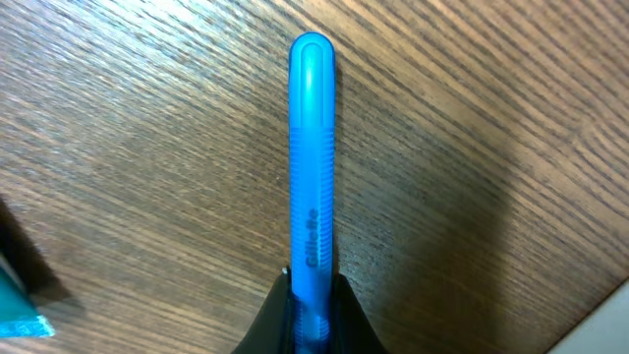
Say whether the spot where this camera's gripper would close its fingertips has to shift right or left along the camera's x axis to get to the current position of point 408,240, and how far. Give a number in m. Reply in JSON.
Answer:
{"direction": "right", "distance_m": 0.029}

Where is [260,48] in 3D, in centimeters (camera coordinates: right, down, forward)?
(-1.3, -3.0, 7.5)

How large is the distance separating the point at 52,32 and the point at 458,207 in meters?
0.11

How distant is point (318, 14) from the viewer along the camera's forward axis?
0.07 metres

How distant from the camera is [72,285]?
9.1cm

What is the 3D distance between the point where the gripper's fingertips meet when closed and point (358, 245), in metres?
0.02

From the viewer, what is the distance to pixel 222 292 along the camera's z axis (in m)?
0.10

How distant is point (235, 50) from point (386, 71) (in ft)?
0.12

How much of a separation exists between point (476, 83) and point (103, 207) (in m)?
0.10

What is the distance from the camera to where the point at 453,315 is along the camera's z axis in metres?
0.11

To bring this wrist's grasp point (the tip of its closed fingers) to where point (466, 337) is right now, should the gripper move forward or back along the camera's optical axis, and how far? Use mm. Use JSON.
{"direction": "forward", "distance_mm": 18}

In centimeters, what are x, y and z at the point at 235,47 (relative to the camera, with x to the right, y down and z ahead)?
(-1.9, -3.0, 7.4)

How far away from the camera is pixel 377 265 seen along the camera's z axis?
0.325 feet

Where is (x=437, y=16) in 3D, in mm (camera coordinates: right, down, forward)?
(30, -39, 76)

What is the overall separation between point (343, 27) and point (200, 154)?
1.86 inches

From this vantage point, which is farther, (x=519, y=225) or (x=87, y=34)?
(x=519, y=225)

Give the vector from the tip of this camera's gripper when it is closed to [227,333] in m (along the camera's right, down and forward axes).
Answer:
(-0.027, 0.017, 0.007)

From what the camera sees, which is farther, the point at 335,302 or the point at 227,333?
the point at 227,333

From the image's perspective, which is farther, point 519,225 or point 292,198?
point 519,225

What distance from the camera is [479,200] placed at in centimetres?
9.5

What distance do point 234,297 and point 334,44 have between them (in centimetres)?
7.8

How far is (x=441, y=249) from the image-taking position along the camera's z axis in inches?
3.91

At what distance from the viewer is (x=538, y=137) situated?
9.0 centimetres

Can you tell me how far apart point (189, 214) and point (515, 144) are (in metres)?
0.09

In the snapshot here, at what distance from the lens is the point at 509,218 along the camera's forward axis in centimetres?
9.8
